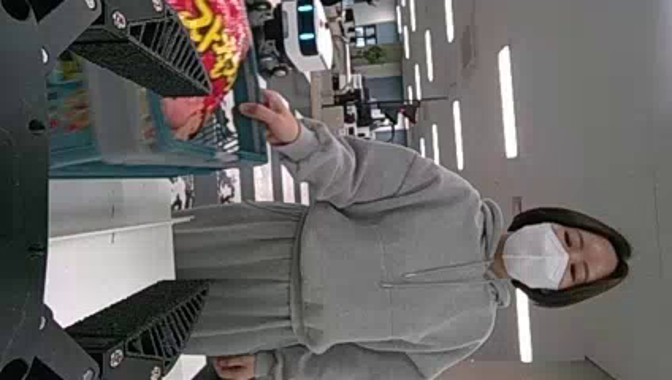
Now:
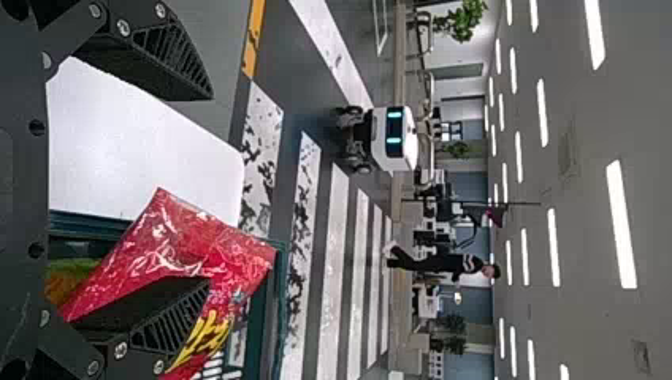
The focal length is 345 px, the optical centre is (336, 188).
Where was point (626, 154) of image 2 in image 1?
[516, 40]
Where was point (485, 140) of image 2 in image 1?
[399, 43]
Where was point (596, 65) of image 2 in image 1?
out of view
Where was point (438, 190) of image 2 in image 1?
[356, 95]
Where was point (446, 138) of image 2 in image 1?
[361, 43]
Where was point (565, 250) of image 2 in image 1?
[467, 137]
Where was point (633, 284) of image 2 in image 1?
[514, 152]
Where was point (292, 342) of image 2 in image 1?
hidden
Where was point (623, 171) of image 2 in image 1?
[511, 55]
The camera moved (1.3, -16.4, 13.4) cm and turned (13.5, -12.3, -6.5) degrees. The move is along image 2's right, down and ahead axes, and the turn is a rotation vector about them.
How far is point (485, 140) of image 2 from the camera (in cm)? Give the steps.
In image 1: (399, 43)
Lens distortion: small
With the camera's turn undone = (399, 43) rotated by (-13.5, 12.3, 6.5) degrees = (485, 137)
Shift in y = 137 - 140 = -3 px, too small to triangulate
Depth ≈ 1276.4 cm
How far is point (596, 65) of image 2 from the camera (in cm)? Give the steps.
In image 1: out of view, so can't triangulate
Depth ≈ 403.5 cm
